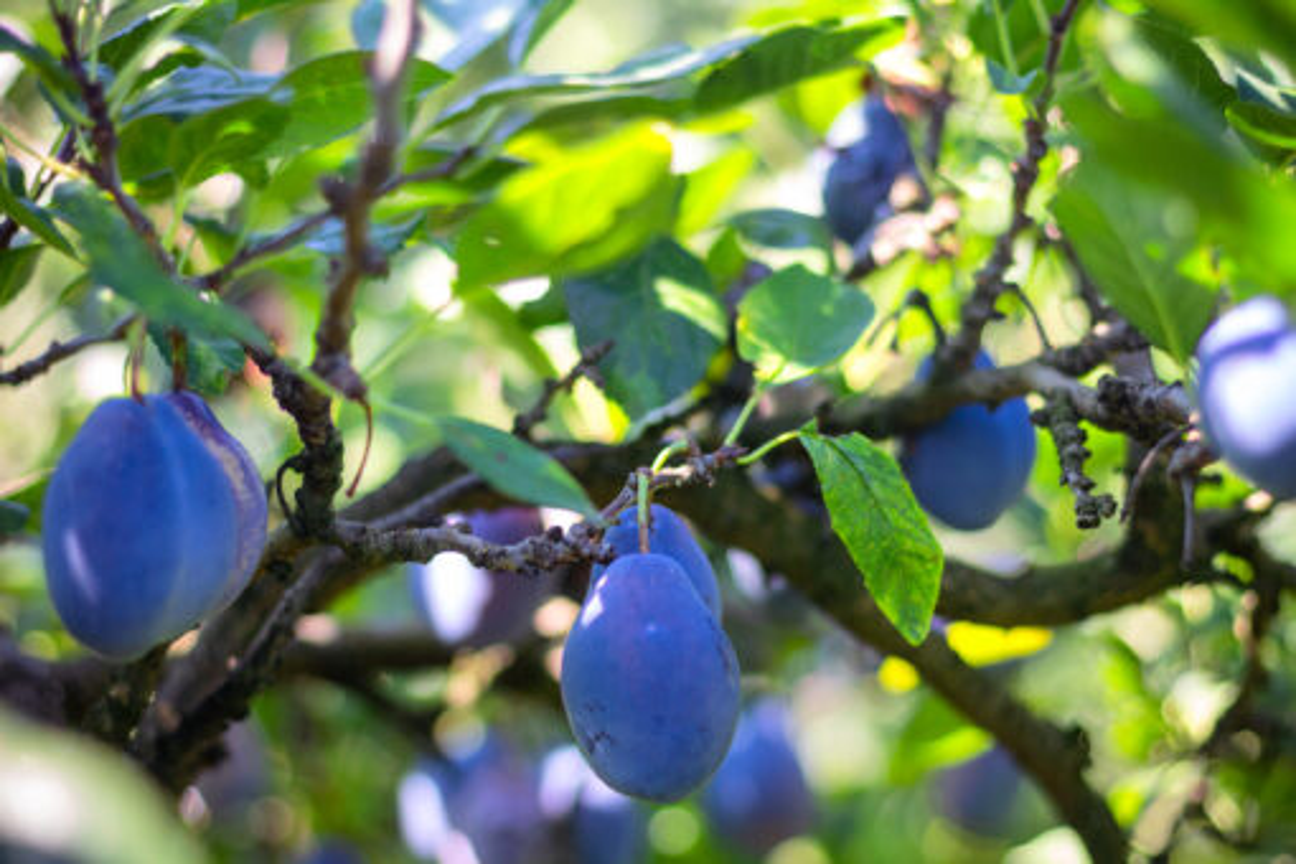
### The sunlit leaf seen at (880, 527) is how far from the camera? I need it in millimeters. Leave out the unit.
415

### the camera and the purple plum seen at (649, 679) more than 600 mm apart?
no

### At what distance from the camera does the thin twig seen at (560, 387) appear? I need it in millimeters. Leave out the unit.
476

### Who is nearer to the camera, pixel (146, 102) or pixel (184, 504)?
pixel (184, 504)

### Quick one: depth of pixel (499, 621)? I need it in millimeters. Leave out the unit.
640

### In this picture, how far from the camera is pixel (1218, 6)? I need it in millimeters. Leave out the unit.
316

